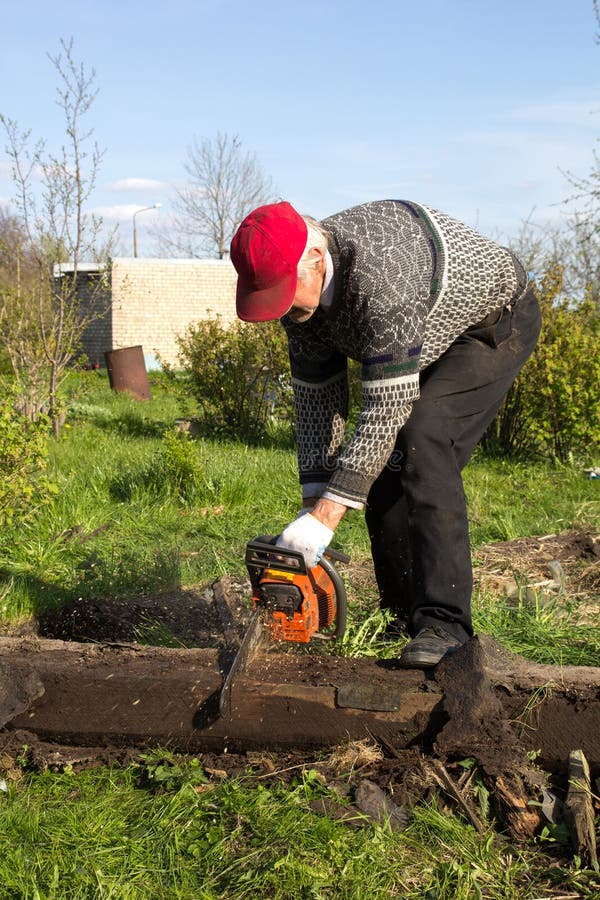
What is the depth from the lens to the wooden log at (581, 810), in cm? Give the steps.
Opposite edges: (580, 749), (593, 868)
Physical size across the view ≈ 35.8 cm
Apparent size = √((593 − 580)² + (868 − 749)²) = 120 px
Focal length ≈ 810 px
Distance = focal length × physical size ÷ apparent size = 810 × 35.8 ÷ 120 = 241.6 cm
